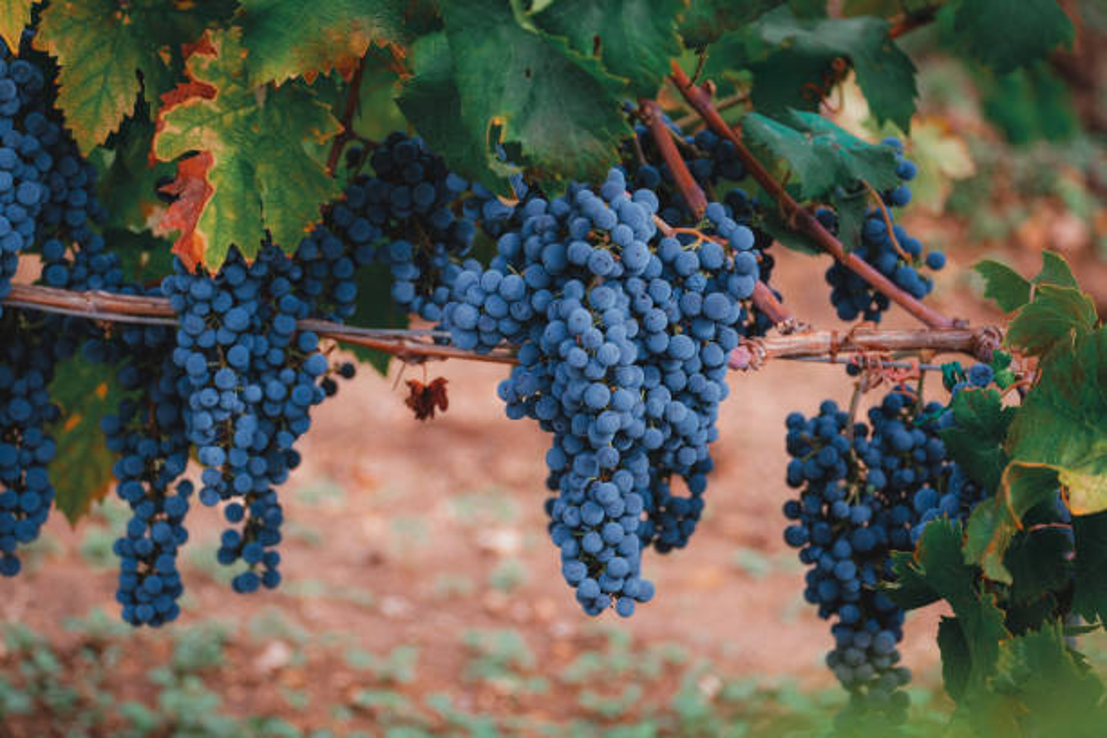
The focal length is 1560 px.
(1) Which one is more distant from the lens: the vine stem at (796, 210) or the grape at (610, 366)?
Solution: the vine stem
(2) Of the two, the surface at (610, 301) and the surface at (141, 574), which one is farther back?
Solution: the surface at (141, 574)
(3) 1600 millimetres — is the surface at (254, 122) closer than that to the camera? Reply YES or NO.
Solution: YES
(4) distance camera the grape leaf at (245, 154)
In mm, please. No need to be exact. Spell it out.
Solution: seven hundred ninety-one millimetres
